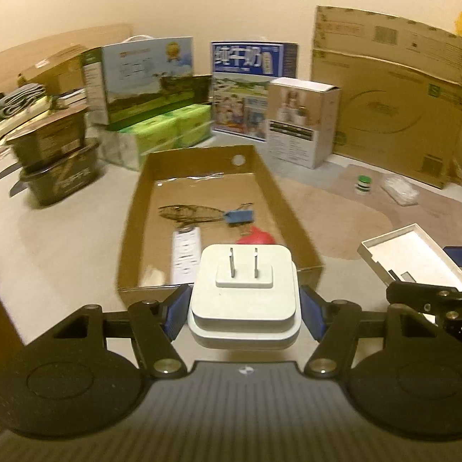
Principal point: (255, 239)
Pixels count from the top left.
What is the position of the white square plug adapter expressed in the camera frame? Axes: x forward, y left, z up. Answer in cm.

[12.4, 0.0, -3.5]

